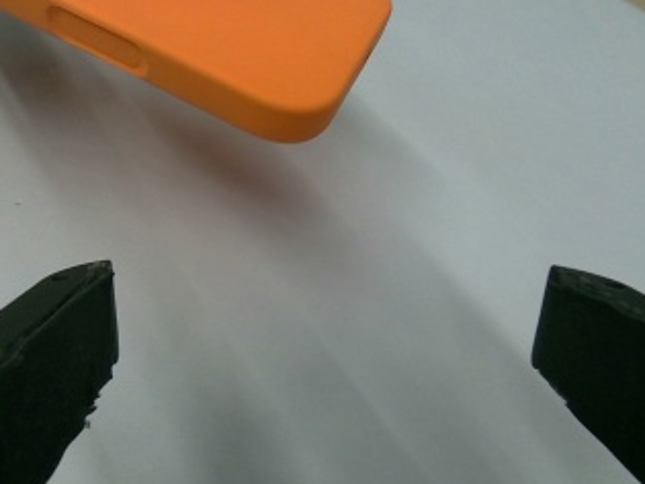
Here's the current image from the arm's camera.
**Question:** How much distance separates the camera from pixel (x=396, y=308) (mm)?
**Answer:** 155 millimetres

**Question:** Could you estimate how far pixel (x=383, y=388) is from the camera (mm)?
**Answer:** 140 millimetres

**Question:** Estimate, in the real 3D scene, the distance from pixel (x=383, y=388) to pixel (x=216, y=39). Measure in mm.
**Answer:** 108 millimetres

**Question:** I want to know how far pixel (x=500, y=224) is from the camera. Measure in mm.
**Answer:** 183 millimetres

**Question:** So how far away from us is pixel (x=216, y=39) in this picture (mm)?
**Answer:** 95 millimetres

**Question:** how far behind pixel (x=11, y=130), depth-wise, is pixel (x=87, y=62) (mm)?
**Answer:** 26 millimetres

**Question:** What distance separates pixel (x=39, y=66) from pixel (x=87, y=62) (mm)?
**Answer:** 20 millimetres

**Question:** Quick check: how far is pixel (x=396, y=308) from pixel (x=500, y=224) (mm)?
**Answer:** 61 millimetres

